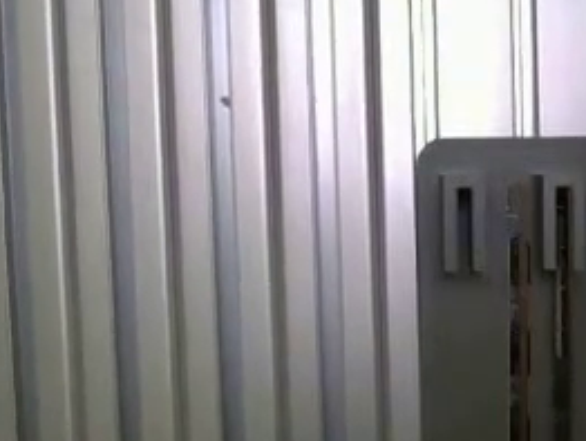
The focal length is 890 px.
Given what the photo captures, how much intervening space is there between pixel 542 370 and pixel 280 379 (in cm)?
10.2

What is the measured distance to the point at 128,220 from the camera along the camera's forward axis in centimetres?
35.8

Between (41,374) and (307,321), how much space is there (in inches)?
4.14

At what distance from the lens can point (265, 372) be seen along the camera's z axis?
1.151 feet

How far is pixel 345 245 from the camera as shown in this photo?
34.6 cm

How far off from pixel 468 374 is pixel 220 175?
123 mm

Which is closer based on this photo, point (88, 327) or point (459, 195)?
point (459, 195)

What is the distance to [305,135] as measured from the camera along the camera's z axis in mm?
348

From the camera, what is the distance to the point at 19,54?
365 mm

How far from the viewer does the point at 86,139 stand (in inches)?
14.15

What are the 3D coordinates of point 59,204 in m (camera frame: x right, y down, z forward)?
(-0.088, -0.005, 0.361)

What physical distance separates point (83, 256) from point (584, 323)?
19.5 centimetres

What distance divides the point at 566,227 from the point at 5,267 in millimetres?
215

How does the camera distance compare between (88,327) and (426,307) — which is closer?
(426,307)

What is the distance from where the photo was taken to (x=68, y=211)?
0.36 m

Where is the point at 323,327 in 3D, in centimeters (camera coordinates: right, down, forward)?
(1.2, 4.2, 34.9)

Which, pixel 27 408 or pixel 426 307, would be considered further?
pixel 27 408

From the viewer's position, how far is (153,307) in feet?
1.17

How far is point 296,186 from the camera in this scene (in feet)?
1.14

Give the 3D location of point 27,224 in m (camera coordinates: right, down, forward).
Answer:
(-0.100, 0.002, 0.363)

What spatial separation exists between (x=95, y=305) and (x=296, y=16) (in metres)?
0.14
